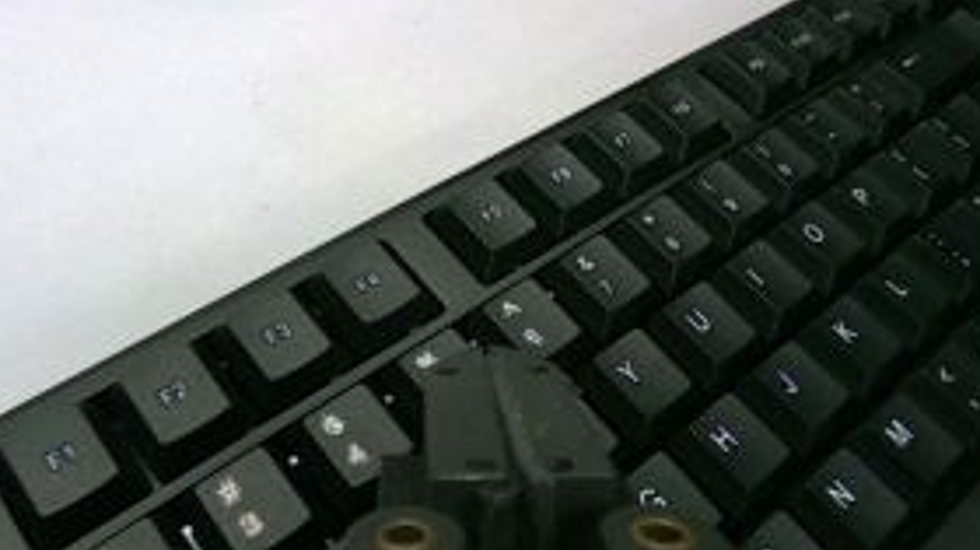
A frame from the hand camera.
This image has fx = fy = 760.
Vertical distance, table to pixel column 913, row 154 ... 0.022 meters
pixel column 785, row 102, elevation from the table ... 0.019 meters
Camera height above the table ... 0.130 meters
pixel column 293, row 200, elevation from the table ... 0.000 meters
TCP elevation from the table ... 0.031 meters
